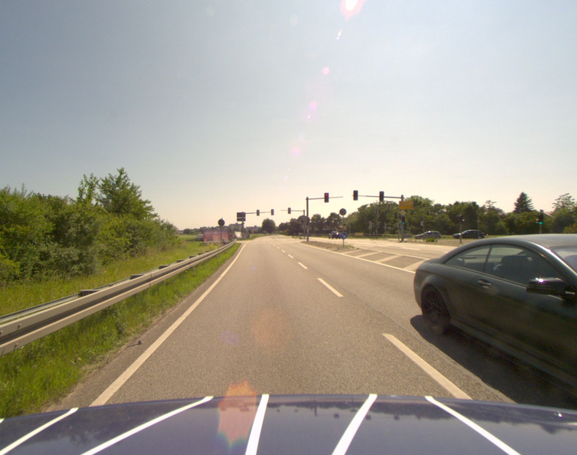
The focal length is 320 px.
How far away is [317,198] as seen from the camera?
46125 millimetres

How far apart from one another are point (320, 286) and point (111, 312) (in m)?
6.00

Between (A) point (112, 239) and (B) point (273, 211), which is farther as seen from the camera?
(B) point (273, 211)

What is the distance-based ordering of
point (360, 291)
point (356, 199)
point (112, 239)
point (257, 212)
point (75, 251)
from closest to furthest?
point (360, 291), point (75, 251), point (112, 239), point (356, 199), point (257, 212)

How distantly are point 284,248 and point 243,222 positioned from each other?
4367cm

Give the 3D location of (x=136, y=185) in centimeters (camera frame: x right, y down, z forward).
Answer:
(-1151, -313, 2325)

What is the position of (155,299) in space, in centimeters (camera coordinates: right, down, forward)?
(-311, 166, 713)

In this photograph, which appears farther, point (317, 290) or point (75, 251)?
point (75, 251)

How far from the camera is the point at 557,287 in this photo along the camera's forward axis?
369 cm

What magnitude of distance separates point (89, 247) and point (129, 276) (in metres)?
1.83

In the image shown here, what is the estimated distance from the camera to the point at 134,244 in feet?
55.8

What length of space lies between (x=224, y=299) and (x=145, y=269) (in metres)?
7.12

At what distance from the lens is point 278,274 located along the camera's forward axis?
12.6 m

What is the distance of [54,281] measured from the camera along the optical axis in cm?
985

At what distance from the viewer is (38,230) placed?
10003mm

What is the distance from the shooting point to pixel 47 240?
10945 mm

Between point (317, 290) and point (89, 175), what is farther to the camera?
point (89, 175)

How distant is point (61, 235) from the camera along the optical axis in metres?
11.3

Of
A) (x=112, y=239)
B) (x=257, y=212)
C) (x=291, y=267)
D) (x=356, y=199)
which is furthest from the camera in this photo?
(x=257, y=212)

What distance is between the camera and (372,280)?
34.1 ft

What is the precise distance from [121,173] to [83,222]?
13384mm

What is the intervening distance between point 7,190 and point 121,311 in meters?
8.10

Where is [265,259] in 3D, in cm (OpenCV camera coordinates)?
(-153, 201, 2002)
